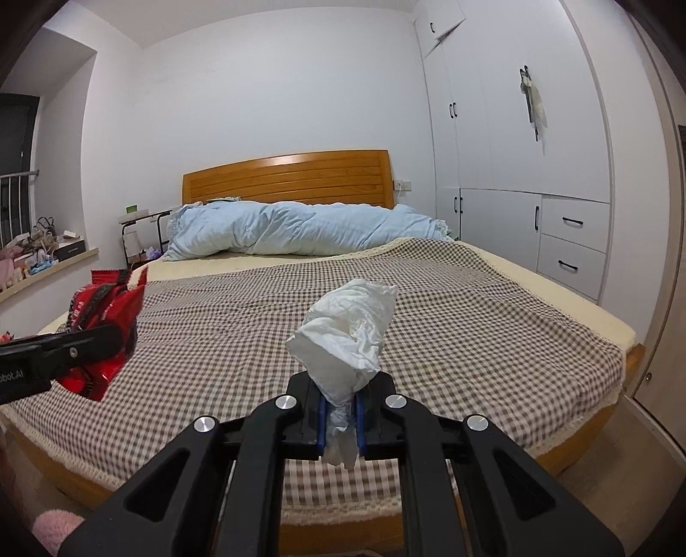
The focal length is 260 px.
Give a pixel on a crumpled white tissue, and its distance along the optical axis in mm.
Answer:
(347,334), 92 mm

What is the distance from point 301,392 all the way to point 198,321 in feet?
1.811

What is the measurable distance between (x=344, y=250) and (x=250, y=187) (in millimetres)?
1351

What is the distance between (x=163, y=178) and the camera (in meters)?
1.854

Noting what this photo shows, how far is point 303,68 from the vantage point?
174.6 cm

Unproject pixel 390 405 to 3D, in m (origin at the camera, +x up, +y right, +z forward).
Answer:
(-0.037, 0.015, 0.074)

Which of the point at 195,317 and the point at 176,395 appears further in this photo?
the point at 195,317

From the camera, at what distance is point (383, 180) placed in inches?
81.02

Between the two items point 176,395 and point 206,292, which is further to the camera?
point 206,292

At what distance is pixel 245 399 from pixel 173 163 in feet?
7.862

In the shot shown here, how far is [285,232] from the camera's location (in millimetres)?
1053

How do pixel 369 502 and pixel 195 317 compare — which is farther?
pixel 195 317

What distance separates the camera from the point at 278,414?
0.071m

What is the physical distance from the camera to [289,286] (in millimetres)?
738

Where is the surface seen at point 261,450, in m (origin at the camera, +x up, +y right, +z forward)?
(-0.043, -0.020, 0.055)

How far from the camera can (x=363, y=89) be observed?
1861 millimetres

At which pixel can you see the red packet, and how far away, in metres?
(124, 308), 0.119 metres

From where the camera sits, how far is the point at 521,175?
1.096 m

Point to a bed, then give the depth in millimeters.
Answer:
[472, 309], 515 millimeters

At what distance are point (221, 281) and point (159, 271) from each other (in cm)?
56.5
